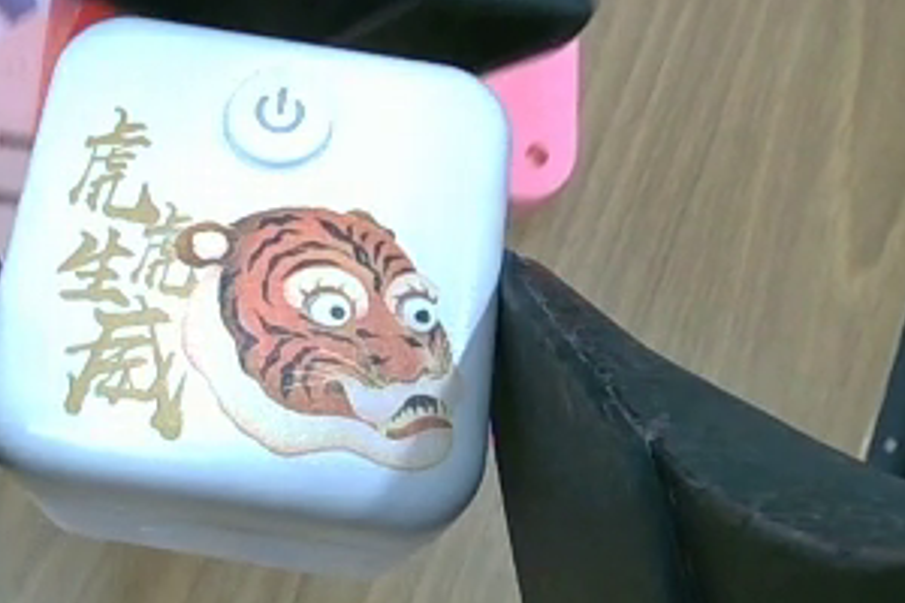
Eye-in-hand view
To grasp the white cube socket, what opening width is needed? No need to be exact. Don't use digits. fifty-three millimetres
